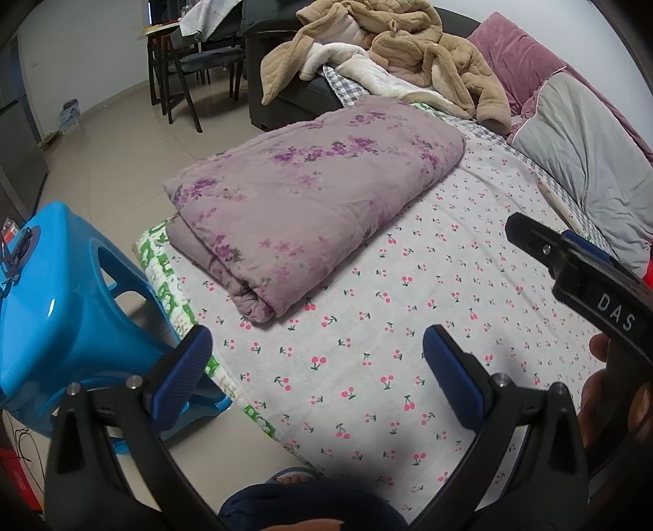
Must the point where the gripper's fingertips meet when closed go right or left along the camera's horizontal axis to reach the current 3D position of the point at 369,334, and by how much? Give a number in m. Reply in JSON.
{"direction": "right", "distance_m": 0.057}

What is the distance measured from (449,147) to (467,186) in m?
0.088

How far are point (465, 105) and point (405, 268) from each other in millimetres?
700

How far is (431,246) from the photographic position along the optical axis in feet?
1.094

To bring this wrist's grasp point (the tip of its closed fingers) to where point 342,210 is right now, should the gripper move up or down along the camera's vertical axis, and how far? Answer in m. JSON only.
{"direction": "up", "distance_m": 0.087}

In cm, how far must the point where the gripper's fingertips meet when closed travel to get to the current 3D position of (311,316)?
13.3

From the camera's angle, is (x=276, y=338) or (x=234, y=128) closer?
(x=276, y=338)

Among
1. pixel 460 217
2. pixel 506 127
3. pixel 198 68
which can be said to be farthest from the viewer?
pixel 198 68

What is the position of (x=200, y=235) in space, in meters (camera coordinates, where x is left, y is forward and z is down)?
(0.129, 0.258, -0.025)

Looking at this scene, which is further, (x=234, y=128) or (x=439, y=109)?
(x=234, y=128)

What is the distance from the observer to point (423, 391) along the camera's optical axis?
8.67 inches

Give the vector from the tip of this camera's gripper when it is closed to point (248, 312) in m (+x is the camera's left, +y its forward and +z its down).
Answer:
(0.068, 0.114, 0.020)

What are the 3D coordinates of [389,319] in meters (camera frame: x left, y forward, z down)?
(-0.082, 0.265, 0.067)

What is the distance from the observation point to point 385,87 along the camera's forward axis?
61.2cm

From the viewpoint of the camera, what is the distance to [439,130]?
1.436 feet

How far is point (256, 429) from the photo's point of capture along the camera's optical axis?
0.516 metres

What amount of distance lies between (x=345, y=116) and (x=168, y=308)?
46.7cm

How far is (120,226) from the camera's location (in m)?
0.751

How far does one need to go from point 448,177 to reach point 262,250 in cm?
40.5

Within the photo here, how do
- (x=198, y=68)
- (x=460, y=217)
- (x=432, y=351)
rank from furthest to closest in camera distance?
(x=198, y=68), (x=460, y=217), (x=432, y=351)

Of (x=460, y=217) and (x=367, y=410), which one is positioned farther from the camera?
(x=460, y=217)

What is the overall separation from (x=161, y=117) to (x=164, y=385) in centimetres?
181.8

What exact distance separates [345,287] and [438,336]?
18.8cm

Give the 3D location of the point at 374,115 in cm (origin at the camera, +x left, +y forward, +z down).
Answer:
(-11.9, 45.0, -29.4)

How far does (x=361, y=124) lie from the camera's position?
414 mm

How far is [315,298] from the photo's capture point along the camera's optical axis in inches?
10.75

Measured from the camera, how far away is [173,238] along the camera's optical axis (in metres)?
0.297
